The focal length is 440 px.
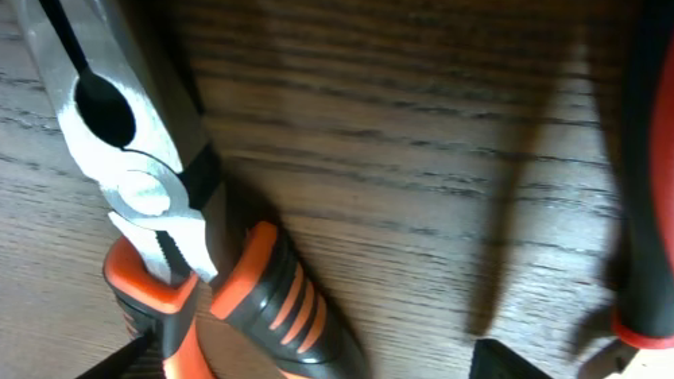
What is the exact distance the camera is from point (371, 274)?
93mm

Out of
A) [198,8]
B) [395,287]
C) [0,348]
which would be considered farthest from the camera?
[0,348]

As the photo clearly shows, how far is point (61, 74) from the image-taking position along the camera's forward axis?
0.198 ft

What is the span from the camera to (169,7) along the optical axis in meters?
0.065

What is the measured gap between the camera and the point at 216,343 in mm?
120

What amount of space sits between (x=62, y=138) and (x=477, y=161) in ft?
0.258

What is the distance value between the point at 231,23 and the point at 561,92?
0.050 metres

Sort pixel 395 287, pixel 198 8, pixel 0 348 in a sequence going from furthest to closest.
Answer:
pixel 0 348 → pixel 395 287 → pixel 198 8

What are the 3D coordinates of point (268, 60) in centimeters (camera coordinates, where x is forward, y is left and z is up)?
(6.8, 1.1, 2.0)

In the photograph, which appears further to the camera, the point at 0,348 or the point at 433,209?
the point at 0,348

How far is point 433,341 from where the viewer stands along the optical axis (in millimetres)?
104

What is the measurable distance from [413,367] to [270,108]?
0.251ft

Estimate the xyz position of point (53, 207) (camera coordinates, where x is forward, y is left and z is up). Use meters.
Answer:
(0.096, 0.065, -0.004)

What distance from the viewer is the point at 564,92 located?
6.5 centimetres

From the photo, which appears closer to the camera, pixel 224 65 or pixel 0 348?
pixel 224 65

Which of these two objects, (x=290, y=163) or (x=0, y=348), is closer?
(x=290, y=163)

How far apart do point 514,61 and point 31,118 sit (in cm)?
8.7

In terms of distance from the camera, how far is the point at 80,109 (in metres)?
0.063

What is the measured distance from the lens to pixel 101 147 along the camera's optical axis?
6.6 cm

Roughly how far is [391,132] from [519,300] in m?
0.047

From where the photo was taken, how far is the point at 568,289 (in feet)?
0.286

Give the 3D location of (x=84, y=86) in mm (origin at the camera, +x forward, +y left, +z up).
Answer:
(62, 37, 15)
